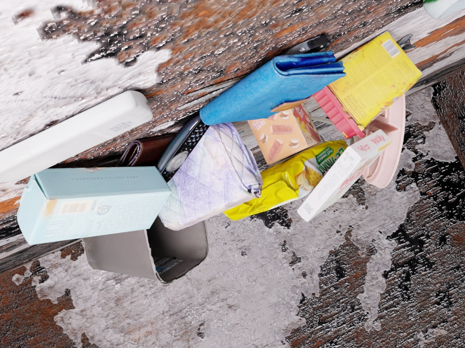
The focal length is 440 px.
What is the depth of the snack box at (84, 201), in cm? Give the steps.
Edge pixels: (17, 211), (170, 191)
Actual span across the line of sight: about 18.9 cm
Span in pixels = sqrt((170 - 17)^2 + (211 - 191)^2) = 154 px
Distance from the camera = focal length * actual span / span in pixels = 440 * 18.9 / 154 = 54.0 cm
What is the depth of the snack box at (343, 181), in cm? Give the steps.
Edge pixels: (381, 130), (303, 219)
Actual span across the line of sight: about 17.6 cm
Span in pixels = sqrt((381 - 303)^2 + (219 - 130)^2) = 118 px
Distance from the camera = focal length * actual span / span in pixels = 440 * 17.6 / 118 = 65.6 cm
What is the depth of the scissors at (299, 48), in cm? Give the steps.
Edge pixels: (178, 108), (330, 40)
Actual span across the line of sight: about 18.2 cm
Span in pixels = sqrt((330 - 178)^2 + (108 - 40)^2) = 167 px
Distance from the camera = focal length * actual span / span in pixels = 440 * 18.2 / 167 = 48.0 cm
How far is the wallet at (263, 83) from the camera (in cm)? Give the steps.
Edge pixels: (201, 121), (334, 56)
Actual span across the line of sight: about 16.1 cm
Span in pixels = sqrt((334 - 201)^2 + (121 - 56)^2) = 148 px
Distance from the camera = focal length * actual span / span in pixels = 440 * 16.1 / 148 = 47.9 cm
